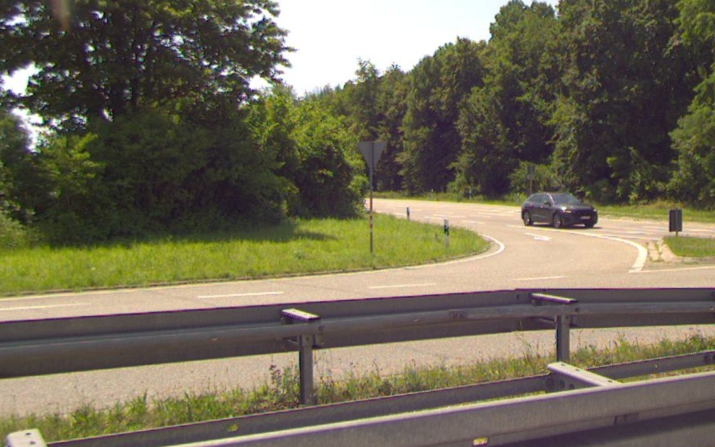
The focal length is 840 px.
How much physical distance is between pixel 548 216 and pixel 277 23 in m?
17.5

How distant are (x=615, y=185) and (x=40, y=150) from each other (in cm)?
4937

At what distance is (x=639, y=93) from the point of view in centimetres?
6456

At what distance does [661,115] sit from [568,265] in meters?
53.2

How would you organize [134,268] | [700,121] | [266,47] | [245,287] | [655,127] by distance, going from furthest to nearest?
1. [655,127]
2. [700,121]
3. [266,47]
4. [134,268]
5. [245,287]

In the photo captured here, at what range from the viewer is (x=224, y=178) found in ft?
86.2

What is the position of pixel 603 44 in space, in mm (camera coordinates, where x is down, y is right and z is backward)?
(-13468, 19315, -63599)

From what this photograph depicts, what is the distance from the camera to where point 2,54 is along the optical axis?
1019 inches

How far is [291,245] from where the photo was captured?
2076 cm

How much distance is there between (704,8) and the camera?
51.0 meters

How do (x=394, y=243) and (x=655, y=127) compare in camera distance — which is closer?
(x=394, y=243)

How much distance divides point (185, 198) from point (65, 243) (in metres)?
5.71

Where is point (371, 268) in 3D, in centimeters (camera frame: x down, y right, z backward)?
(87, 34, -1730)

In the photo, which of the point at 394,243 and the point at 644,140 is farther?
the point at 644,140

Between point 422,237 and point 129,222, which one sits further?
point 422,237

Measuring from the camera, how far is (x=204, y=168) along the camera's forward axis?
2455 centimetres

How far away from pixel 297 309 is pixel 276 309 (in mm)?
269

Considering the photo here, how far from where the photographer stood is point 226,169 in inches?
969

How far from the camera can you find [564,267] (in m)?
16.7

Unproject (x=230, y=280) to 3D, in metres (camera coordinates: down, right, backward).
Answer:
(0.95, -2.17, -14.99)

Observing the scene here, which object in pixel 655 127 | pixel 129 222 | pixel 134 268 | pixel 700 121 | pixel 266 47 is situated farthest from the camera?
pixel 655 127

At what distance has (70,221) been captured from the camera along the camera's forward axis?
2153 centimetres

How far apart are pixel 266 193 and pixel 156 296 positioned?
1668 cm
